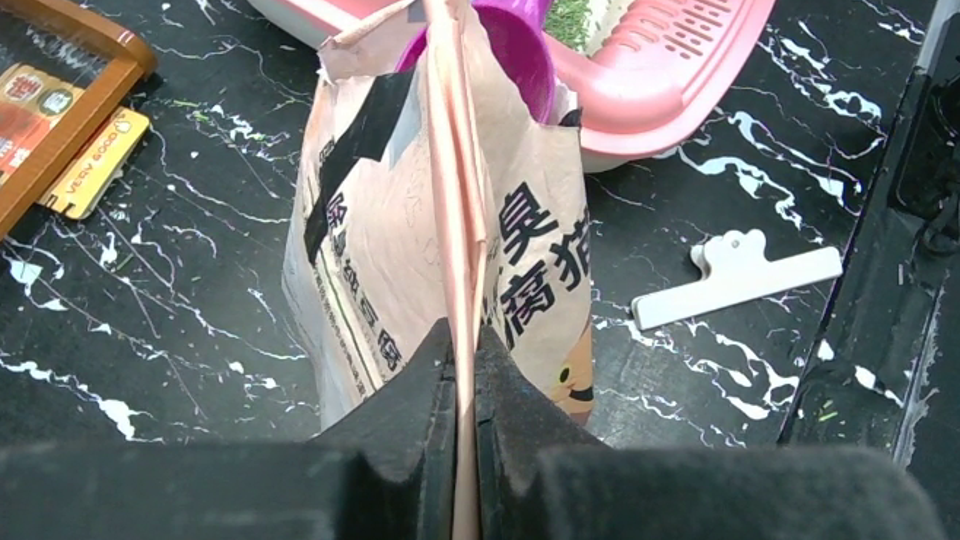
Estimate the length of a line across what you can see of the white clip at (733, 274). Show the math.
Physical size: about 4.4 cm
Opposite edges: (723, 236), (741, 302)
Apparent size = sqrt((741 - 723)^2 + (302 - 236)^2) = 68 px
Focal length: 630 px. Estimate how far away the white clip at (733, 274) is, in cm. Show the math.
Depth = focal length * physical size / apparent size = 630 * 4.4 / 68 = 40.8 cm
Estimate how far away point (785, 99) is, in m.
0.47
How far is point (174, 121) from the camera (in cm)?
42.1
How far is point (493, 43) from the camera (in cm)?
23.1
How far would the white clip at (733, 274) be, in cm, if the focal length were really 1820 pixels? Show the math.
Depth = focal length * physical size / apparent size = 1820 * 4.4 / 68 = 117.8 cm
